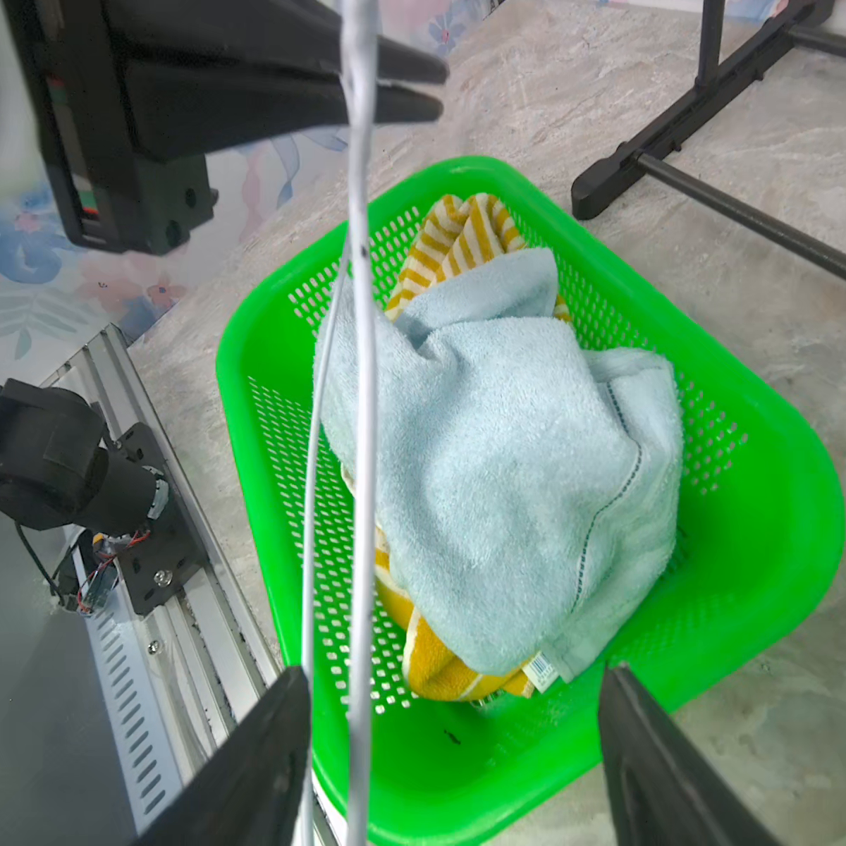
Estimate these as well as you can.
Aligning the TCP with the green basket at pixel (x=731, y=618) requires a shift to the right.
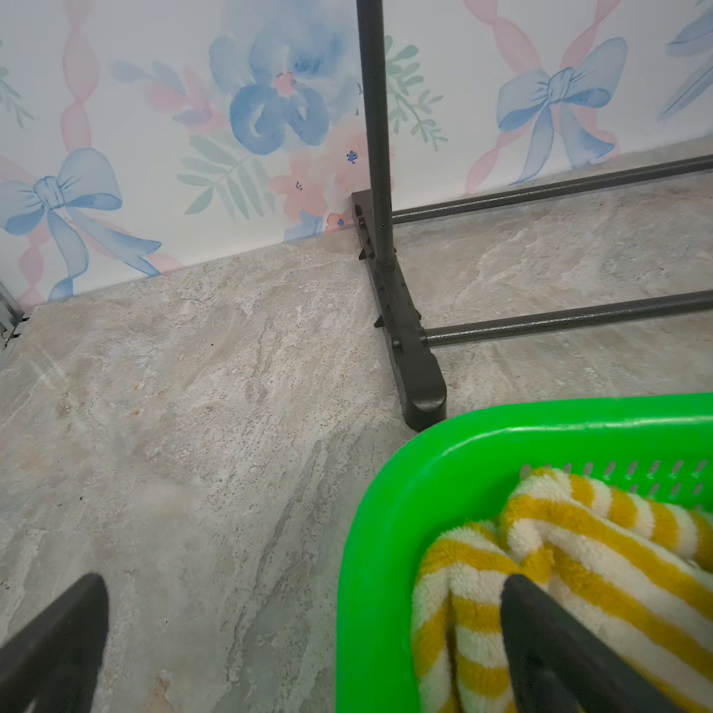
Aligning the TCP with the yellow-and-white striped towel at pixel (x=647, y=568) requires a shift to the right.
